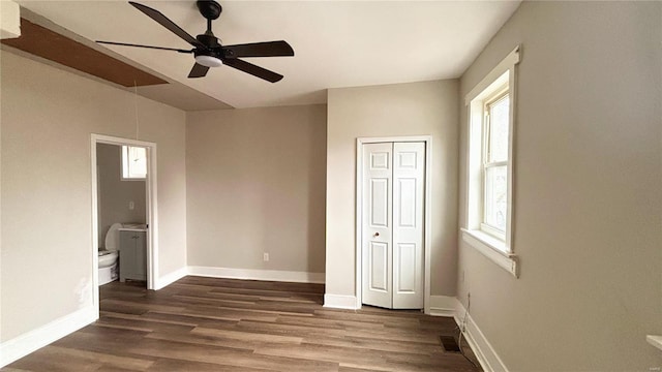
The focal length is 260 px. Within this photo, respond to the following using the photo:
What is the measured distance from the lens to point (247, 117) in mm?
4141

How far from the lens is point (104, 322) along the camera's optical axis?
9.39ft

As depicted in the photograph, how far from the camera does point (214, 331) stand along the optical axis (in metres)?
2.70

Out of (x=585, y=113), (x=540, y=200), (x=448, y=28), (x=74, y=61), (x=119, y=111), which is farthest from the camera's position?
(x=119, y=111)

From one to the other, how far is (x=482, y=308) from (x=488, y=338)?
0.78 feet

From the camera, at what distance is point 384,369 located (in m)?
2.15

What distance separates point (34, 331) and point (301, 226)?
9.44 feet

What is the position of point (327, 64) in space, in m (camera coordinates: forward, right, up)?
(2.57, -0.04, 1.20)

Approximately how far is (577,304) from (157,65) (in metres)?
3.56

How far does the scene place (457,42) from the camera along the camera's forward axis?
2182 mm

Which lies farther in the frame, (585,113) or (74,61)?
(74,61)

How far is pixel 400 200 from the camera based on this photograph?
3105 mm

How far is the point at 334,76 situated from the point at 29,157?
2.97 metres

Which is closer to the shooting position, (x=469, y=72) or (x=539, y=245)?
(x=539, y=245)

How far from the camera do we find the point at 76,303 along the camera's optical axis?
108 inches

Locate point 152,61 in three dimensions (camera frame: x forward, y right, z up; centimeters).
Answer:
(246, -168, 117)

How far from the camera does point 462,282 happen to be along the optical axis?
2822mm

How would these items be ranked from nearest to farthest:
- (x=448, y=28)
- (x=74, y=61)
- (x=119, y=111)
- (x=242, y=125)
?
(x=448, y=28) → (x=74, y=61) → (x=119, y=111) → (x=242, y=125)

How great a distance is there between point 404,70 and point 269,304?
3179 mm

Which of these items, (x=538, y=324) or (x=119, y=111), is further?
(x=119, y=111)

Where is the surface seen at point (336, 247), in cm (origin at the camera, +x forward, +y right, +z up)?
(325, 7, -77)

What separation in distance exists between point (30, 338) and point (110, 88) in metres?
2.65

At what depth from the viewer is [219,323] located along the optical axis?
2.84 m
